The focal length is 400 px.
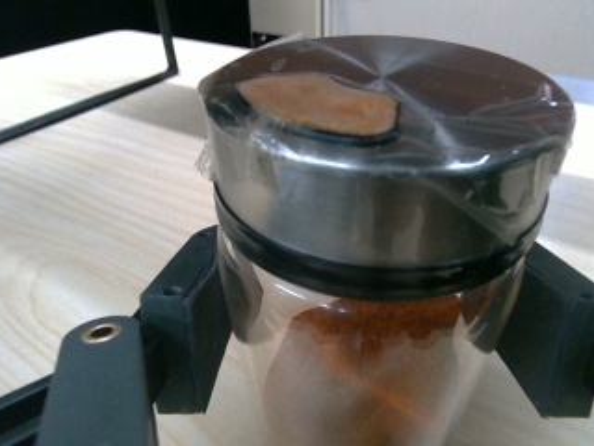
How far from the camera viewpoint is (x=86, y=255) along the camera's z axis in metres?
0.239

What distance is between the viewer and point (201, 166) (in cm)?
31.6

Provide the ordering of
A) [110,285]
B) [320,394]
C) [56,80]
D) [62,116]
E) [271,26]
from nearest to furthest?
[320,394]
[110,285]
[62,116]
[56,80]
[271,26]

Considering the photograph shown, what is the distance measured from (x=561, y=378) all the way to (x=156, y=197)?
0.262 meters

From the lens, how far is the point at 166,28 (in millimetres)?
498

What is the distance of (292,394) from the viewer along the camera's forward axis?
0.077 meters

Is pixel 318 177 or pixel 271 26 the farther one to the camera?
pixel 271 26

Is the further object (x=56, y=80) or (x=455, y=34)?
(x=455, y=34)

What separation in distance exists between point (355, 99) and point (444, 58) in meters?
0.036

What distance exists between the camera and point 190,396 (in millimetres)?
77

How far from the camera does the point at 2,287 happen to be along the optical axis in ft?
0.725

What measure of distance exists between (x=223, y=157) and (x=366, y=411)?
52mm

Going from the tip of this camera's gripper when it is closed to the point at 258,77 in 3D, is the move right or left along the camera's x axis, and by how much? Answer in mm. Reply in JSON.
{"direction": "left", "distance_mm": 22}

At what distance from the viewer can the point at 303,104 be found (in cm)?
6.2

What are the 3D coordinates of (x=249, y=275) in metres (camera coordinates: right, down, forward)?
(-0.008, 0.009, 0.069)

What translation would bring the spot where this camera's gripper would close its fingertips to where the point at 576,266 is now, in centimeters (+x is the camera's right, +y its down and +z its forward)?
(14.4, 1.8, 10.8)

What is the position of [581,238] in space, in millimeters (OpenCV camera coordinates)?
(176, 10, 238)

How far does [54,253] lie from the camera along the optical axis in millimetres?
241

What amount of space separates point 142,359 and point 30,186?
0.966 feet

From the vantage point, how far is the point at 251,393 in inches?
6.55

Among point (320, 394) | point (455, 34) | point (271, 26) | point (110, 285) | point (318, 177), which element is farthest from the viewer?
point (271, 26)

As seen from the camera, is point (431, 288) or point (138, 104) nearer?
point (431, 288)

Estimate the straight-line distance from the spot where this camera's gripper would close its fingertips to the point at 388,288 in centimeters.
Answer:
5.3

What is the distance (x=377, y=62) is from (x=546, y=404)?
0.251 ft

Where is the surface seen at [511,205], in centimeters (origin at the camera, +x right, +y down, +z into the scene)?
(3.0, -0.3, 5.5)

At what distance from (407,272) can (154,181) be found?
275mm

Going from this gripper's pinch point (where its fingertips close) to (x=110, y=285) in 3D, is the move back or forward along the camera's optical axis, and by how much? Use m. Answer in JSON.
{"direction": "forward", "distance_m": 0.108}
